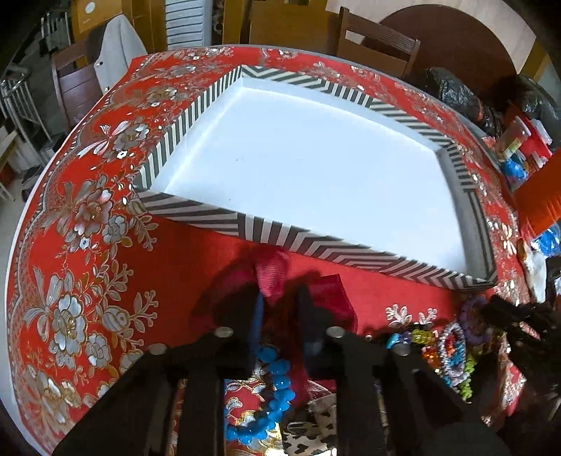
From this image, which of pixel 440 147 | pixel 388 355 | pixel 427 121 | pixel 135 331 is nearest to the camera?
pixel 388 355

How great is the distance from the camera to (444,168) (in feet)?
0.792

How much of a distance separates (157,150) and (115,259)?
0.292 ft

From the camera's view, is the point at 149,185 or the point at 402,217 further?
the point at 402,217

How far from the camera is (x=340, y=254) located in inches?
5.24

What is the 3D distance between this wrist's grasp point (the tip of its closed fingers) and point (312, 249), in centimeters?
3.4

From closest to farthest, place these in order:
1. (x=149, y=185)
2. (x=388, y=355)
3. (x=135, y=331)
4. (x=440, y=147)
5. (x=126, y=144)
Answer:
(x=388, y=355) < (x=135, y=331) < (x=149, y=185) < (x=126, y=144) < (x=440, y=147)

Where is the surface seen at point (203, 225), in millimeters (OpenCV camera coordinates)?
(-52, -7, 139)

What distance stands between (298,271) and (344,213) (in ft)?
0.212

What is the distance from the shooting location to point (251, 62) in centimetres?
30.7

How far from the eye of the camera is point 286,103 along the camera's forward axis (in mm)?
232

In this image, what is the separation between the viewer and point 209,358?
0.204 ft

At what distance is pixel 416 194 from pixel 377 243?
94 mm

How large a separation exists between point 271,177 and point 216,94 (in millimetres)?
123

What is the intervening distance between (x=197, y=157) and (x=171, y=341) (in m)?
0.152

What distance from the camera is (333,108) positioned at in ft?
0.799

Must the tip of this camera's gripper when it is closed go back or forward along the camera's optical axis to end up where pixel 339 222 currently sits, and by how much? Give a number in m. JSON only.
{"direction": "forward", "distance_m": 0.037}

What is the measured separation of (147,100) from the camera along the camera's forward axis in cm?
22.2

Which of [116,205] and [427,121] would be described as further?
[427,121]

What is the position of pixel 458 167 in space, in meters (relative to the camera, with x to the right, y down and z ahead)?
(0.251, -0.096, 0.216)

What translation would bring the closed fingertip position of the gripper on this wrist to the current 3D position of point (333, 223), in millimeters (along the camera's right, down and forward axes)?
(41, -45, 35)

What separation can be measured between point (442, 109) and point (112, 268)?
747 mm

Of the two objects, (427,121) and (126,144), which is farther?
(427,121)

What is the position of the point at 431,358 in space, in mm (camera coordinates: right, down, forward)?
(113, 92, 113)

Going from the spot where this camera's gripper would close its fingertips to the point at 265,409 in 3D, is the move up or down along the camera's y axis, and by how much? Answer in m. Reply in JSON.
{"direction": "down", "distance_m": 0.074}

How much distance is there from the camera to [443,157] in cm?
24.2

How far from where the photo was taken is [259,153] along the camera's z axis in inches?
7.39
